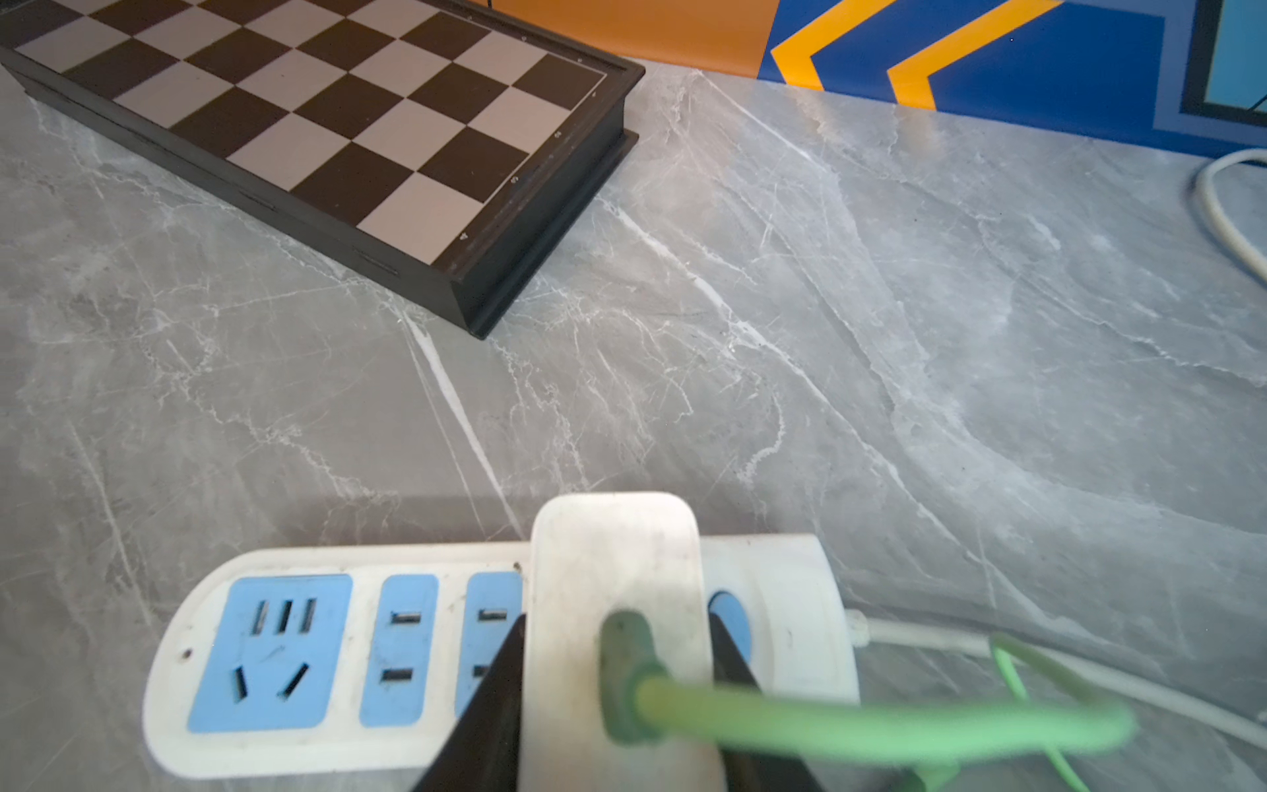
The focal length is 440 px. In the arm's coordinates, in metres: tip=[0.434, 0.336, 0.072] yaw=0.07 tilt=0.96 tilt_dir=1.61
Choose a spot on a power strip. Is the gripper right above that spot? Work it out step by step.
Power strip: pixel (354, 697)
Spot straight below the gripper: (623, 640)
Offset right in the image ~ -0.069 m
Offset up in the image ~ -0.013 m
Image right, in the arm's axes = (cos(yaw), sin(yaw)) = (cos(0.07), sin(0.07)) = (0.998, 0.070)
Image up, in the arm's axes = (-sin(yaw), cos(yaw)) = (-0.070, 0.998)
Move = offset right * image right + offset up * image up = -0.069 * (0.998, 0.070) + (-0.013) * (-0.070, 0.998) = (-0.068, -0.018) m
Goal = tip + move = (0.434, 0.336) + (-0.068, -0.018) = (0.366, 0.318) m
Length of the move = sqrt((-0.068)**2 + (-0.018)**2) = 0.070 m
Lined up (within 0.02 m)? 0.070 >= 0.02, so no
